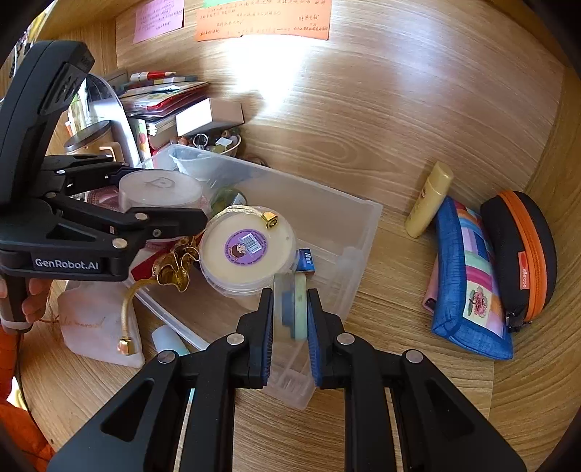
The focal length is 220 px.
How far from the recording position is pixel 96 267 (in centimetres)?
7.2

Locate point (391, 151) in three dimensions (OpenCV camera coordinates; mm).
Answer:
(137, -118, 253)

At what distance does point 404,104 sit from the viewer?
205mm

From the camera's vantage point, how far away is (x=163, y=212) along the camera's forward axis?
0.376 ft

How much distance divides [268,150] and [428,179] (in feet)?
0.764

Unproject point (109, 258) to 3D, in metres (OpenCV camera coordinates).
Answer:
(-0.077, 0.007, 0.075)

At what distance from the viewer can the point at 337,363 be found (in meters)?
0.069

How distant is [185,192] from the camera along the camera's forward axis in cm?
14.1

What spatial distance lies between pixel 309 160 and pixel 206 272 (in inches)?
9.35

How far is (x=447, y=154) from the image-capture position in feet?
0.715

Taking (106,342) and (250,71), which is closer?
(106,342)

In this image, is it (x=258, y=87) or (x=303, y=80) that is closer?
(x=303, y=80)

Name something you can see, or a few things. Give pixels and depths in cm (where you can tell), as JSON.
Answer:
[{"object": "cream tub", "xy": [247, 251], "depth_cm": 14.7}, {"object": "small flat case", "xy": [291, 305], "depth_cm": 10.7}, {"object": "gold cord", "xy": [174, 269]}]

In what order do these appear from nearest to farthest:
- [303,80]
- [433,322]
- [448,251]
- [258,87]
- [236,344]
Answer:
1. [236,344]
2. [433,322]
3. [448,251]
4. [303,80]
5. [258,87]

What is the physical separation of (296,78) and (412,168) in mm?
193

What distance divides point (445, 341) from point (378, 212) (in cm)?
15.7

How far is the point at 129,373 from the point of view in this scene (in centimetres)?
13.4

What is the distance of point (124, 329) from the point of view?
0.334ft
